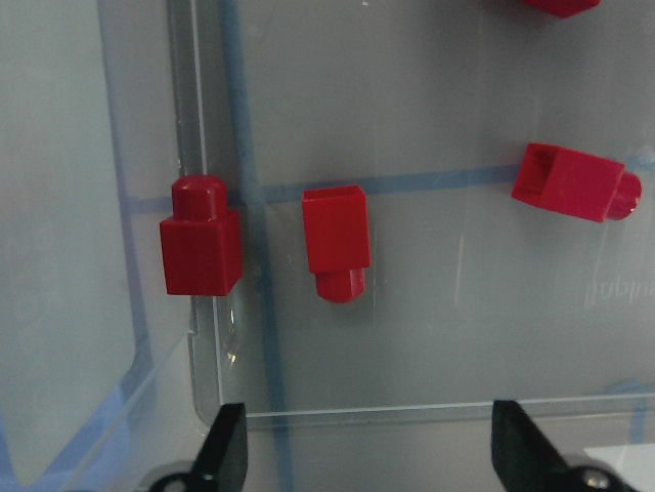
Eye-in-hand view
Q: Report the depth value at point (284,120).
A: Roughly 25.2 cm
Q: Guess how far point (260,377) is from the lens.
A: Roughly 28.9 cm
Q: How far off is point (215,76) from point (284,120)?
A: Roughly 4.1 cm
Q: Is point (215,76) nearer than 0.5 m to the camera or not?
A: Yes
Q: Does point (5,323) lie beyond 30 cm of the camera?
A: No
